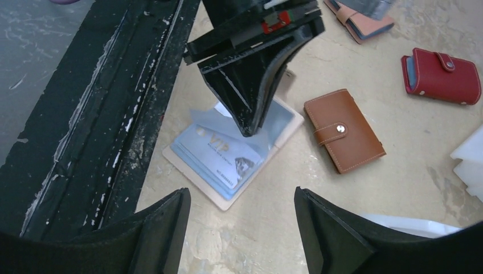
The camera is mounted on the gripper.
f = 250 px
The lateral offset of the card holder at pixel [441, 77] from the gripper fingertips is 12 inches to the right.
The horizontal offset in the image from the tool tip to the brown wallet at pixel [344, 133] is 5 inches to the right.
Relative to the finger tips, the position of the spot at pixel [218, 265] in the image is lower.
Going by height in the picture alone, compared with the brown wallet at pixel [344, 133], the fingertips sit lower.
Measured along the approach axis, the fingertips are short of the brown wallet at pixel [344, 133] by 5 inches.
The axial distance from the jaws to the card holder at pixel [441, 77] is 9 inches.
